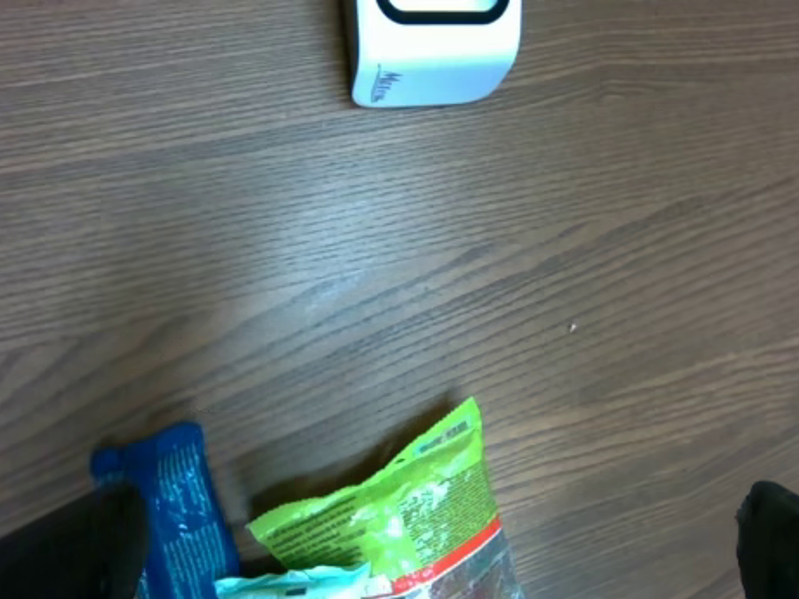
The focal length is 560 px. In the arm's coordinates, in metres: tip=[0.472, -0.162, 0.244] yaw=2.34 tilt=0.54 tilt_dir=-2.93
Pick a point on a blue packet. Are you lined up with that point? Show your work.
Blue packet: pixel (158, 464)
Where the gripper would land: (308, 366)
Gap right in the picture ≈ -0.078 m
Gap up in the picture ≈ -0.047 m
Picture right, in the arm's axes = (cos(yaw), sin(yaw)) = (cos(2.34), sin(2.34)) = (-0.696, 0.718)
Picture up, in the arm's axes = (-sin(yaw), cos(yaw)) = (-0.718, -0.696)
Move = gap right × picture right + gap up × picture up = -0.078 × (-0.696, 0.718) + (-0.047) × (-0.718, -0.696) = (0.088, -0.023) m
Target = tip + move = (0.472, -0.162) + (0.088, -0.023) = (0.560, -0.185) m
Distance to move = √(0.088² + (-0.023)²) = 0.091 m
Lined up (within 0.02 m)? 0.091 ≥ 0.02, so no
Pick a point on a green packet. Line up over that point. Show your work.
Green packet: pixel (411, 521)
Where the gripper would land: (308, 366)
Gap right in the picture ≈ 0.055 m
Gap up in the picture ≈ -0.087 m
Picture right, in the arm's axes = (cos(yaw), sin(yaw)) = (cos(2.34), sin(2.34)) = (-0.696, 0.718)
Picture up, in the arm's axes = (-sin(yaw), cos(yaw)) = (-0.718, -0.696)
Move = gap right × picture right + gap up × picture up = 0.055 × (-0.696, 0.718) + (-0.087) × (-0.718, -0.696) = (0.024, 0.100) m
Target = tip + move = (0.472, -0.162) + (0.024, 0.100) = (0.496, -0.062) m
Distance to move = √(0.024² + 0.100²) = 0.103 m
Already lined up (within 0.02 m)? 0.103 ≥ 0.02, so no
